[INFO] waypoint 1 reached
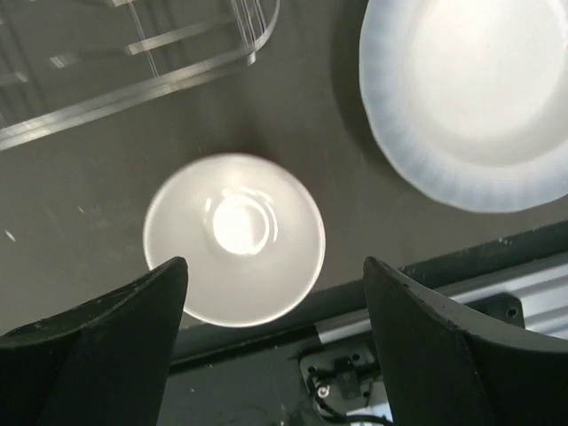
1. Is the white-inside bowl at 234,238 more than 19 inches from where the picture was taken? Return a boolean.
false
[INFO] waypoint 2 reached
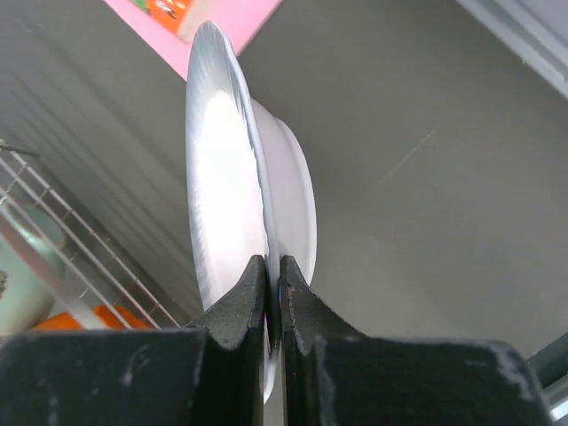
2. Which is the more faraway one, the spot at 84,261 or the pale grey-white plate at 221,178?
the spot at 84,261
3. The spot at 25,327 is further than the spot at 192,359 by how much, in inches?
9 inches
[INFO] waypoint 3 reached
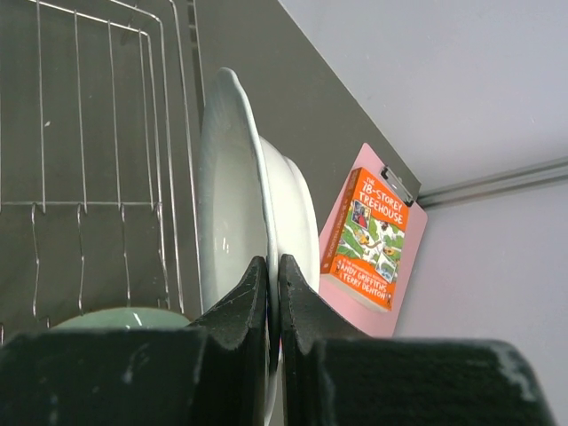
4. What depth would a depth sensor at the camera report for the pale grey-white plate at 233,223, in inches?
10 inches
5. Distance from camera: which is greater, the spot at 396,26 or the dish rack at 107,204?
the spot at 396,26
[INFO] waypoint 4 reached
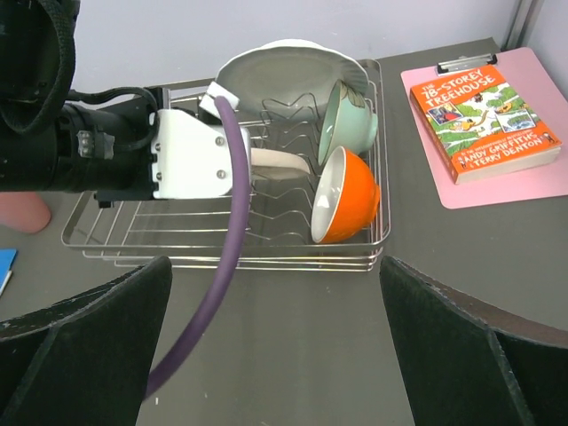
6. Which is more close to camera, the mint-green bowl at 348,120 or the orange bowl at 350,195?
the orange bowl
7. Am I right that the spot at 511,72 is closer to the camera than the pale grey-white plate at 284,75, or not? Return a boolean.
false
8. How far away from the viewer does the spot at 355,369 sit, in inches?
15 inches
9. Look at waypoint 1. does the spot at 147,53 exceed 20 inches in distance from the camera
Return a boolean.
false
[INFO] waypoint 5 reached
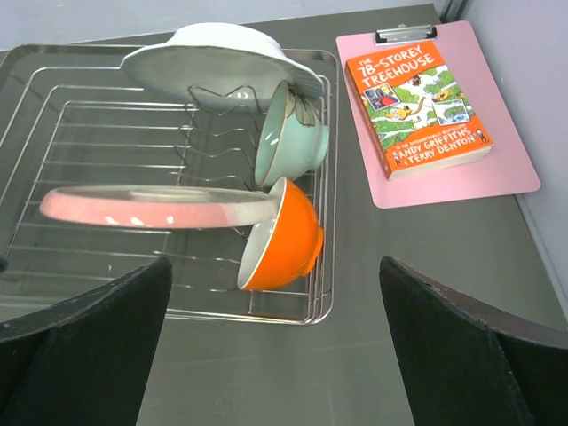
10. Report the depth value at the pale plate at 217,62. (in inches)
15 inches
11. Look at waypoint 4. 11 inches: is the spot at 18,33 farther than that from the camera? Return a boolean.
false
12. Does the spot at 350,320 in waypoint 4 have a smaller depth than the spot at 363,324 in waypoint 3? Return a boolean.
true
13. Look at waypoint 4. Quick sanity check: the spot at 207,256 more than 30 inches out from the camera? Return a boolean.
false
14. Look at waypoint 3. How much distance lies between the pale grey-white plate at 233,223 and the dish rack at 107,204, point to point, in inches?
7 inches
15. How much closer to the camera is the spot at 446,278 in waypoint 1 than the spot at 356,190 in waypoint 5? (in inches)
6 inches
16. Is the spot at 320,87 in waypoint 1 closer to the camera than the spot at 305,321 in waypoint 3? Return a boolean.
false
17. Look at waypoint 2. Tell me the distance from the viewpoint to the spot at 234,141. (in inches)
9 inches
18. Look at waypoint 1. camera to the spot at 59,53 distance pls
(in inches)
10 inches
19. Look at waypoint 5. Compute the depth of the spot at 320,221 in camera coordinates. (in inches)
17 inches
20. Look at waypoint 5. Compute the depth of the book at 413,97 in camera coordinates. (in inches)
19 inches
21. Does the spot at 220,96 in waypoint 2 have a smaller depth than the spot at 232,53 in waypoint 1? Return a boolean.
true
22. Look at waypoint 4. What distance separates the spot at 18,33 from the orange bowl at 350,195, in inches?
11 inches
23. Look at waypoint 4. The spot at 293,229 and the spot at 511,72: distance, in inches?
18 inches
